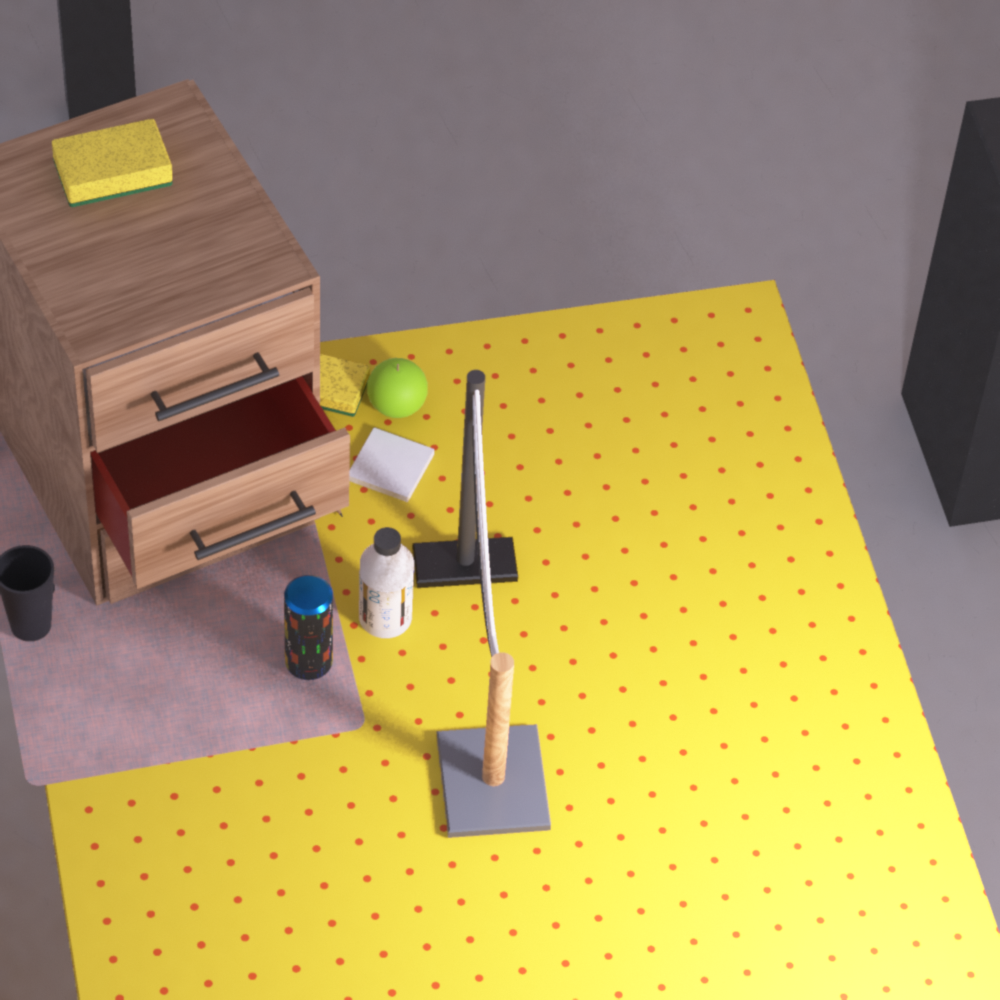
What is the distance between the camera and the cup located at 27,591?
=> The camera is 3.59m from the cup located at 27,591.
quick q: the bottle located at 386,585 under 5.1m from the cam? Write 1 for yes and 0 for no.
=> 1
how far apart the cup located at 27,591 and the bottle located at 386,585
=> Roughly 0.39m in a straight line.
